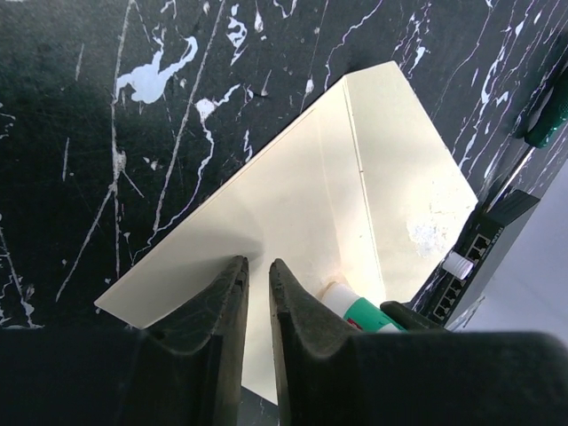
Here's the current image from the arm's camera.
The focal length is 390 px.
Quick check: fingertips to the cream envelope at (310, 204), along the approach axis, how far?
2.3 centimetres.
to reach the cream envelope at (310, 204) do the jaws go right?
Yes.
